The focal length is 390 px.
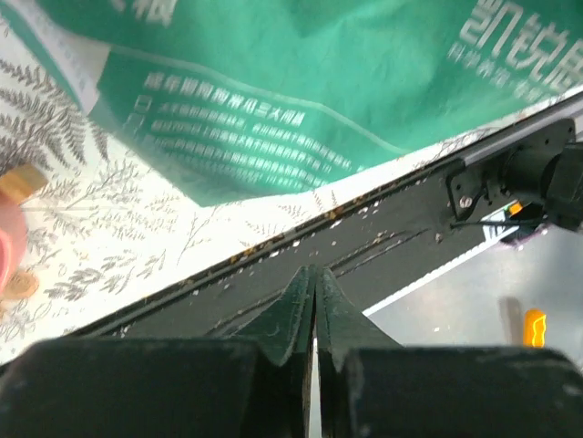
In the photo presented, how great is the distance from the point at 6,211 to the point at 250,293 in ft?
0.721

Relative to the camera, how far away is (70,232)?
356 mm

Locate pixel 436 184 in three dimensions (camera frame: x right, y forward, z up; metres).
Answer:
(0.171, 0.448, 0.040)

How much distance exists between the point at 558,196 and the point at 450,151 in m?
0.124

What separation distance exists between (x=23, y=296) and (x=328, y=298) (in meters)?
0.356

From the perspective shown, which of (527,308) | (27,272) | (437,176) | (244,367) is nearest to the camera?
(244,367)

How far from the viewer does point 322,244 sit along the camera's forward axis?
0.428m

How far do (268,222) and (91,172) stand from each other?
0.164 metres

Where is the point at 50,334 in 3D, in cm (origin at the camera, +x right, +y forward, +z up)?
(-22.1, 37.4, -10.6)

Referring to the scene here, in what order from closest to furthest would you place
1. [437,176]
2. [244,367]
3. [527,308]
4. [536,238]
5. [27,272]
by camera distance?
[244,367] → [27,272] → [437,176] → [536,238] → [527,308]

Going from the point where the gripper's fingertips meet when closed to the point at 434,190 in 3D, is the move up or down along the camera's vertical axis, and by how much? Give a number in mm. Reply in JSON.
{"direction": "up", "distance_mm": 54}

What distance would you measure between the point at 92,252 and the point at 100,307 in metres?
0.056

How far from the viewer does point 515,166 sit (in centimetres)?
44.2

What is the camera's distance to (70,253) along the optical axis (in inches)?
14.20

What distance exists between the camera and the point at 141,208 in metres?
0.367

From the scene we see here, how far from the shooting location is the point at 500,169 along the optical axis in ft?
1.500

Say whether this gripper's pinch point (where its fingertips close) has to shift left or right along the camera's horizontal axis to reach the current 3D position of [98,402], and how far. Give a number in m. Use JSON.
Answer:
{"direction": "left", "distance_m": 0.024}

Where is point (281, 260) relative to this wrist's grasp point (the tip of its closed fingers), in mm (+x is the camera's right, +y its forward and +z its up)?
(-18, 271, -24)

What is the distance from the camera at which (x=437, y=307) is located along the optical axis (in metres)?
0.500

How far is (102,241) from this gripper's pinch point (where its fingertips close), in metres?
0.282

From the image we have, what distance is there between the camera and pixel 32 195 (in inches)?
13.41

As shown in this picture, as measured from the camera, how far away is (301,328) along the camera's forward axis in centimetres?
8.5

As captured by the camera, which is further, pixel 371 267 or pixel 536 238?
pixel 536 238

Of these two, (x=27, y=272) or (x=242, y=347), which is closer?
(x=242, y=347)

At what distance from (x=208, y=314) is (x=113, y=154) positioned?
0.179 meters

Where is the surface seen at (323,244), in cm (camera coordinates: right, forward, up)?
(3.6, 42.9, -2.7)

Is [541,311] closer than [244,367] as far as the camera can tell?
No
